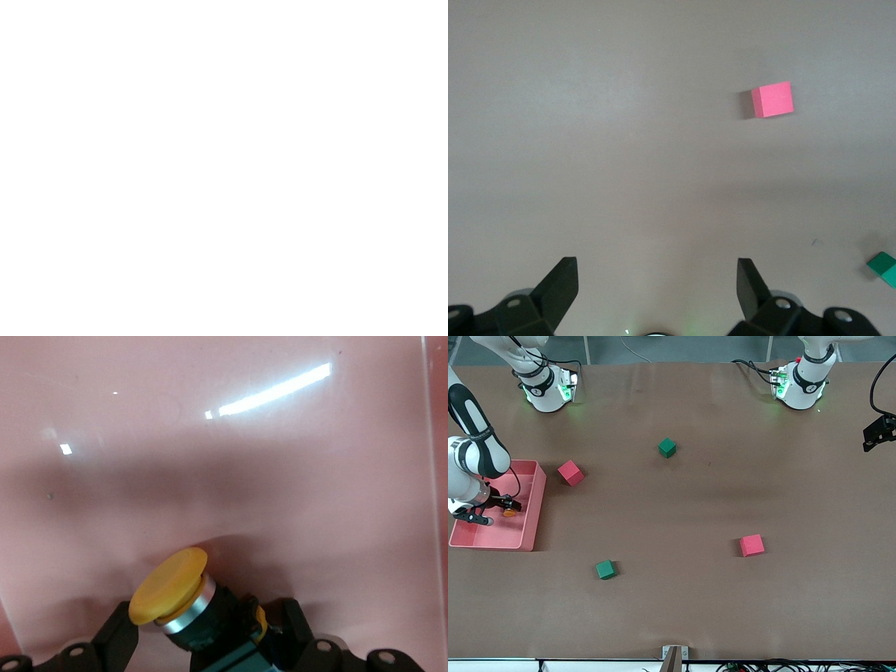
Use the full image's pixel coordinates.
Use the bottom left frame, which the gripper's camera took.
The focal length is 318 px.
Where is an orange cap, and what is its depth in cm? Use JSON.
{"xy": [172, 585], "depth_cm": 12.4}
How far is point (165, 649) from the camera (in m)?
0.161
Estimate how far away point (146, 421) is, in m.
0.136
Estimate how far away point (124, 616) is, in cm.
13.8
